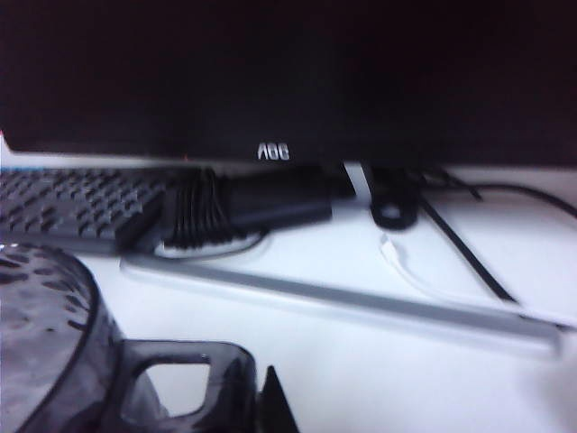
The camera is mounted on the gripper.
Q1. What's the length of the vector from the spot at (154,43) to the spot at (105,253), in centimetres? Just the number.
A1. 17.5

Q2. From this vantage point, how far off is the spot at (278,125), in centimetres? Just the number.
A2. 26.9

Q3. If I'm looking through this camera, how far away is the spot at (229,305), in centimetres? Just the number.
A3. 29.1

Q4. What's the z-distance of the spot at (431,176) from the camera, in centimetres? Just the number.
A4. 35.7

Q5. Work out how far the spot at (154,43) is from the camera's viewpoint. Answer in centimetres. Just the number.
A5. 26.6

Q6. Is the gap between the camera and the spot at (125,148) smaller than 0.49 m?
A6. Yep.

